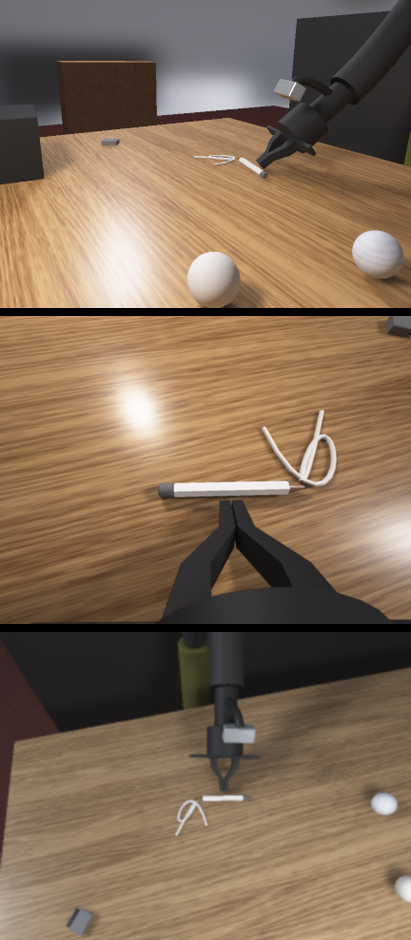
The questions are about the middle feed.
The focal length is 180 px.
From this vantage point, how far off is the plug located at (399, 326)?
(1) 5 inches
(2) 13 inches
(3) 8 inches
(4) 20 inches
(3) 8 inches
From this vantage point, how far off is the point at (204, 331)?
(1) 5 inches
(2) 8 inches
(2) 8 inches
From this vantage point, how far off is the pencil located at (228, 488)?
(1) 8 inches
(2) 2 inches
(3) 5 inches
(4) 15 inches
(3) 5 inches
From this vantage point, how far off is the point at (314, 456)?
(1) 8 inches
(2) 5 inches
(2) 5 inches
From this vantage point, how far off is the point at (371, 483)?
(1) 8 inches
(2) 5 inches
(2) 5 inches
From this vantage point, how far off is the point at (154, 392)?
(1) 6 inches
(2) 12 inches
(1) 6 inches
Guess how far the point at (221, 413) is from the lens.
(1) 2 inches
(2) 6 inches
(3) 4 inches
(2) 6 inches
